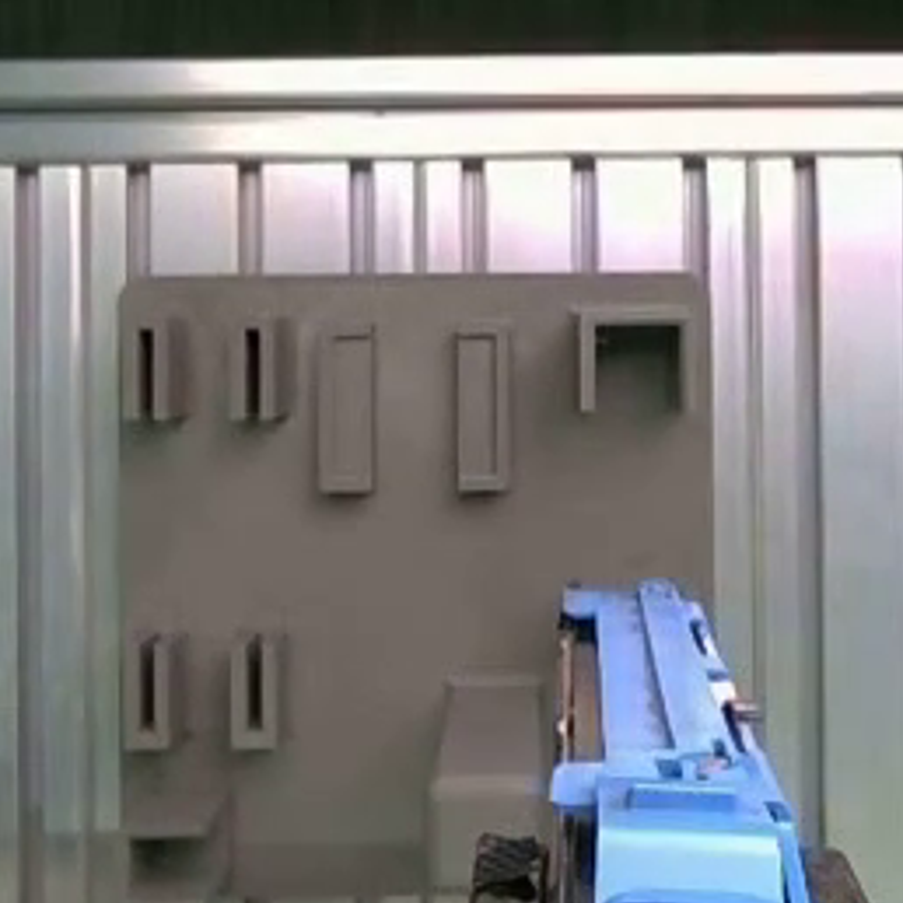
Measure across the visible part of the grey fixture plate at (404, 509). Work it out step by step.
True size ~ 21.5 cm
Edge pixels: (412, 279), (418, 891)
Size in the image = sqrt((418 - 412)**2 + (891 - 279)**2) = 612 px
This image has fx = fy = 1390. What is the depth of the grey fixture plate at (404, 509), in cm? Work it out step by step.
Depth = focal length * true size / size in the image = 1390 * 21.5 / 612 = 48.8 cm
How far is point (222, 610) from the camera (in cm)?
48.0
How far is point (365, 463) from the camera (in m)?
0.476
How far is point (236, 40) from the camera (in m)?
1.313
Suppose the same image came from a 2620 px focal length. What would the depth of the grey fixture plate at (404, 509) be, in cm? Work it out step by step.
Depth = focal length * true size / size in the image = 2620 * 21.5 / 612 = 92.0 cm
